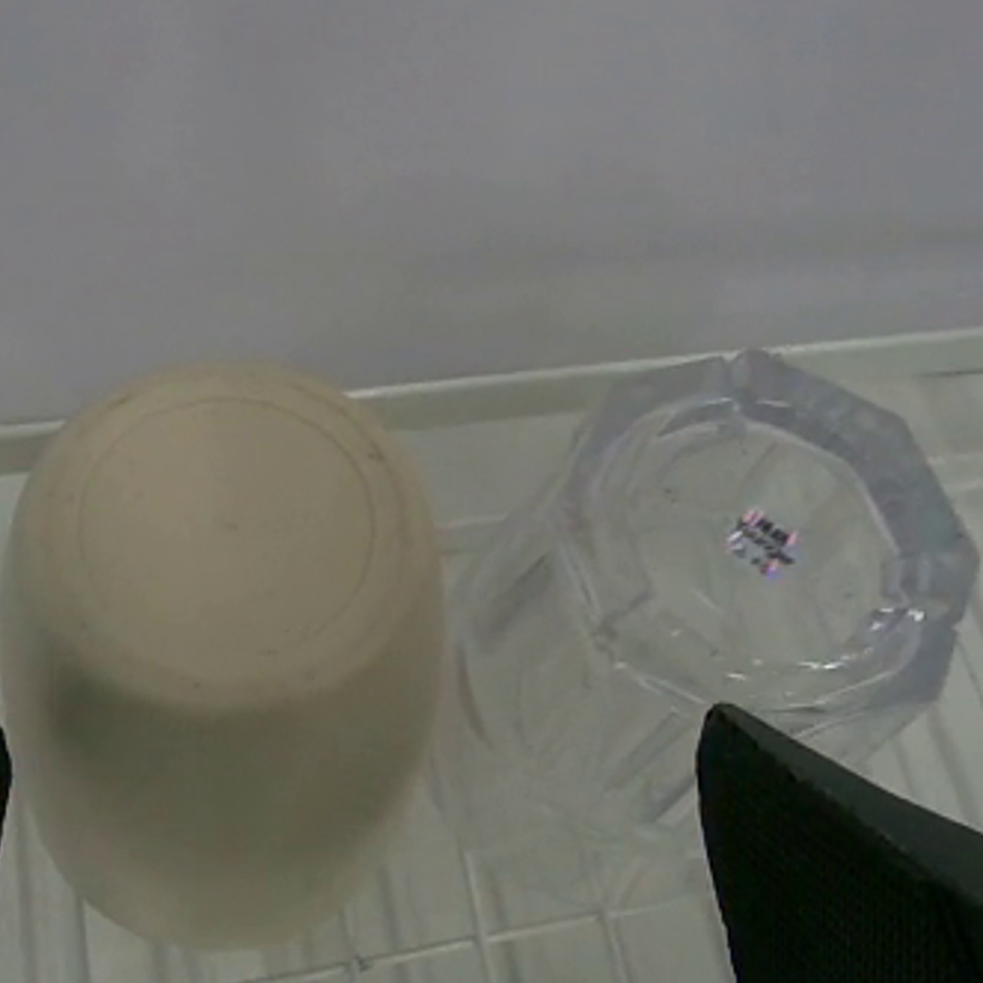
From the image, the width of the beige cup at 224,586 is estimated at 57 millimetres.
